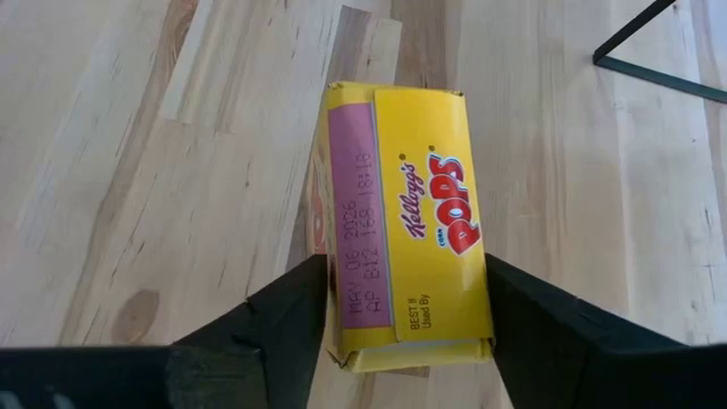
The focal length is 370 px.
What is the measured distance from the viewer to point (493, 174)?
24.8 cm

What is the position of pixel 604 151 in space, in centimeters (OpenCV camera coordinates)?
(17.6, -4.0, 27.4)

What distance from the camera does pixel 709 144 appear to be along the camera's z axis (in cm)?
30.0

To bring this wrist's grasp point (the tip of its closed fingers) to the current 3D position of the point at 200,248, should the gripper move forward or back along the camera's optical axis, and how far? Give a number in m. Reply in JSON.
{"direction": "forward", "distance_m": 0.087}

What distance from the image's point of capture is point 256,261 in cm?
20.0

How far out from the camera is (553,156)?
0.861 feet

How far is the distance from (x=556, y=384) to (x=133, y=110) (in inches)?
9.30

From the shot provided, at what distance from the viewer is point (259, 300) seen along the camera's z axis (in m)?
0.07

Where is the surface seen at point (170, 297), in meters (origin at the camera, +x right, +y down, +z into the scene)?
(-0.102, 0.047, 0.187)

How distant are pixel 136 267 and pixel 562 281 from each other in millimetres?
250

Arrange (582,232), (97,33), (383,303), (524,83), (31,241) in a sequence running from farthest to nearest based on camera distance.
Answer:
(524,83), (582,232), (97,33), (31,241), (383,303)

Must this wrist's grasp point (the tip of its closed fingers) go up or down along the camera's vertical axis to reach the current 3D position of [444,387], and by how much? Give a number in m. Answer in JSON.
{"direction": "down", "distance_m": 0.083}

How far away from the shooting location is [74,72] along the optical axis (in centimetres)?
20.6

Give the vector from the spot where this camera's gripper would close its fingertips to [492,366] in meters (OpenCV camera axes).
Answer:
(0.061, 0.075, 0.104)

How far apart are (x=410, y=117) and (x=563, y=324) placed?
0.06 meters

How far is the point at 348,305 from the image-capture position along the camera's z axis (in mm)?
84

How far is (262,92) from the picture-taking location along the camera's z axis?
228 mm

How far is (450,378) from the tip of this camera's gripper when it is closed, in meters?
0.13

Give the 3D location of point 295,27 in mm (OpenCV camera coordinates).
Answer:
(-50, -119, 245)

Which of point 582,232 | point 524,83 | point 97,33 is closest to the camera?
point 97,33

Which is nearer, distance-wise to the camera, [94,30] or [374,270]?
[374,270]

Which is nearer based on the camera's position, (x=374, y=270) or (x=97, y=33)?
(x=374, y=270)

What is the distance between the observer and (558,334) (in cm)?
6.4

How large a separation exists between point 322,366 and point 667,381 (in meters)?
0.17

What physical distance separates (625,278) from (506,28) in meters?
0.20

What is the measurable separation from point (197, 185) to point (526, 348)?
0.19 m

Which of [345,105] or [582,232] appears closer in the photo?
[345,105]
